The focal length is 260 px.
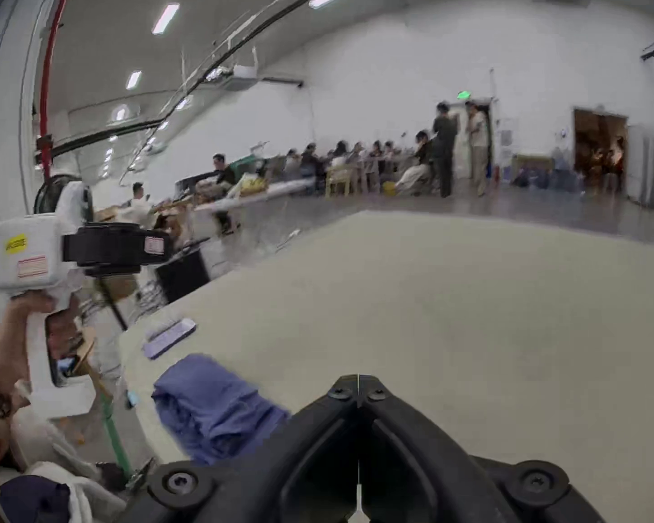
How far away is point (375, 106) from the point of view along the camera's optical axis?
664.2cm

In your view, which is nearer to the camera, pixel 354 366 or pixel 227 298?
pixel 354 366

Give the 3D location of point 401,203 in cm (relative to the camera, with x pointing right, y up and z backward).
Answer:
(124.8, 99.7, -417.2)

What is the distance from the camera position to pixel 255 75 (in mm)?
5236

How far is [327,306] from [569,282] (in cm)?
70.6

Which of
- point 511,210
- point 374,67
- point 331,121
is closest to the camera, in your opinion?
point 511,210

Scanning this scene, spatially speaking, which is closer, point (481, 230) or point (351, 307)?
point (351, 307)

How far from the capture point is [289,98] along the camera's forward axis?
27.540ft

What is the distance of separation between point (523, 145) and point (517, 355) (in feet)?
22.271

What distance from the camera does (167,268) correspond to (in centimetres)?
157.1

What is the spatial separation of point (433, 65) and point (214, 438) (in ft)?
25.731

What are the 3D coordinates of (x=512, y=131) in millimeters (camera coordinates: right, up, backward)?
(4424, 3240, -4613)

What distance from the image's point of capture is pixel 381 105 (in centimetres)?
654.5

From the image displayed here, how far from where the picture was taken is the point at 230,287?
87.8cm

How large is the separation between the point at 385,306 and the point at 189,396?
473 millimetres

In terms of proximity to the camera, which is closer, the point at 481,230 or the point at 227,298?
the point at 227,298

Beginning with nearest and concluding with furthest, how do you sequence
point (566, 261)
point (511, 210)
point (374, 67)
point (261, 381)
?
point (261, 381)
point (566, 261)
point (511, 210)
point (374, 67)

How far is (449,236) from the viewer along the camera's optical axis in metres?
0.989

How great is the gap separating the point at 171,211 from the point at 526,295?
4147 millimetres

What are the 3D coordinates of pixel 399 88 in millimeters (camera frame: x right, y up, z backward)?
(1911, 4889, -5970)

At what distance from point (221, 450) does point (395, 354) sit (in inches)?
13.75

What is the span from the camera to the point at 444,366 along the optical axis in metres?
0.402

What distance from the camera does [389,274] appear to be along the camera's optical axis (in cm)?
77.2
